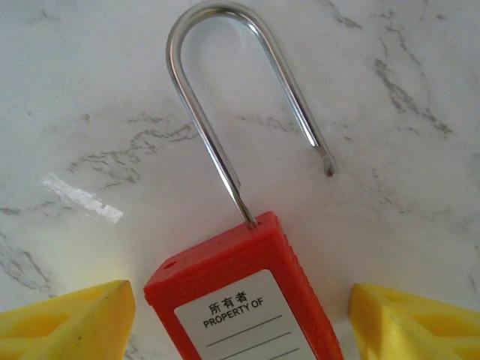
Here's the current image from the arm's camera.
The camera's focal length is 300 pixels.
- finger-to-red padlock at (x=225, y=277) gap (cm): 2.4
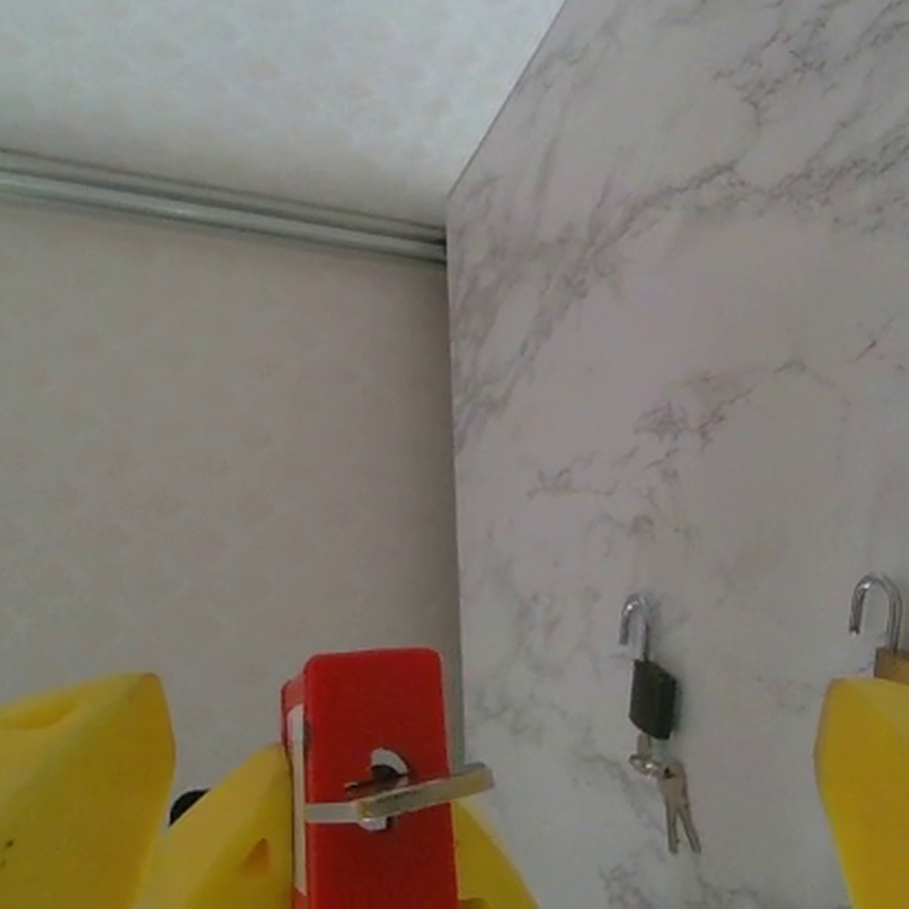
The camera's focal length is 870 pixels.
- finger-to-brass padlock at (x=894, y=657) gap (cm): 23.8
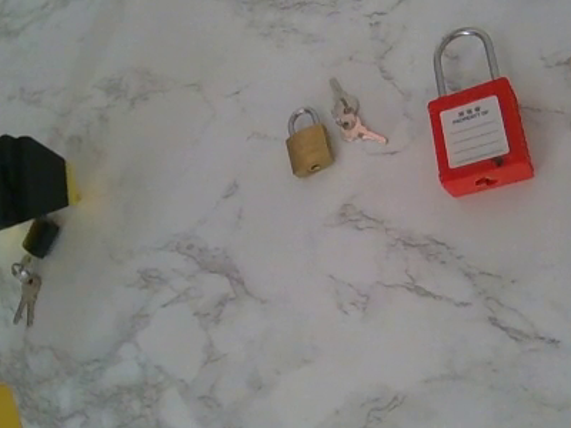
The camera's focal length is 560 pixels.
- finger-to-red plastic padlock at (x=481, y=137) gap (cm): 19.2
